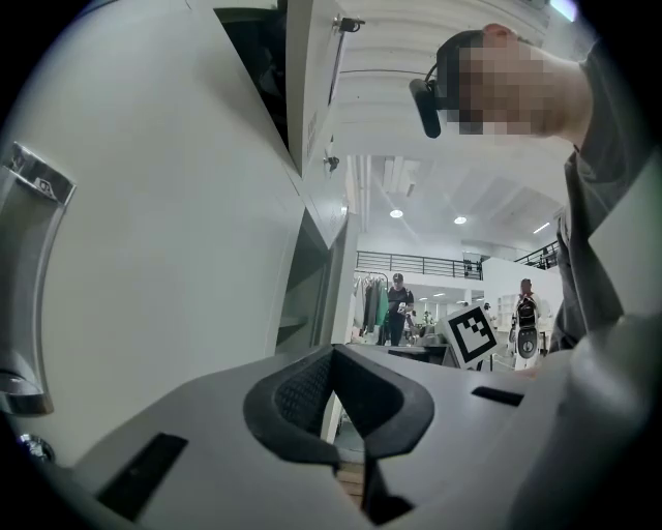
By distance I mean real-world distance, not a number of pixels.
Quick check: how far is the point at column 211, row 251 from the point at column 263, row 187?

10.2 cm

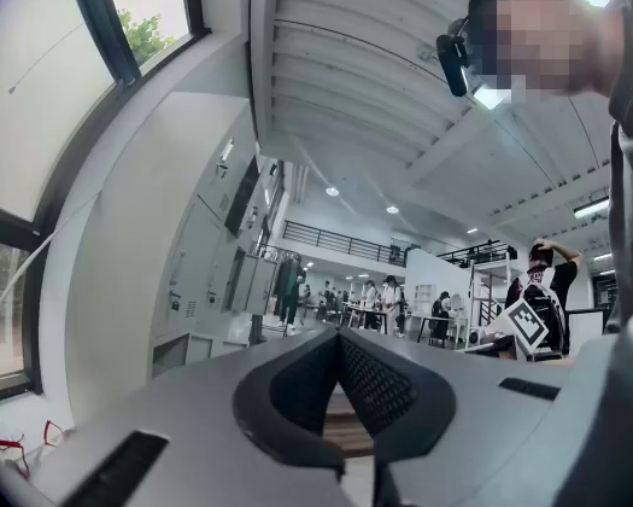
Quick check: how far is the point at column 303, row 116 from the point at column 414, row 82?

117.5 cm

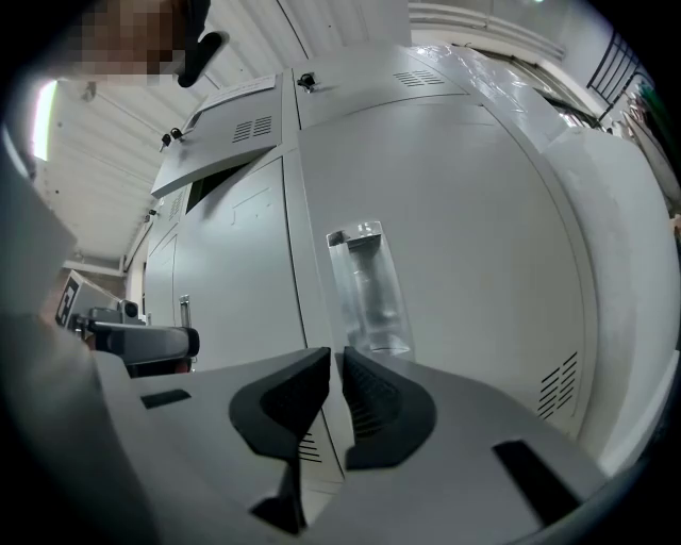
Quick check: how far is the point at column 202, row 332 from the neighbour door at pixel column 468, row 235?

37.5 cm

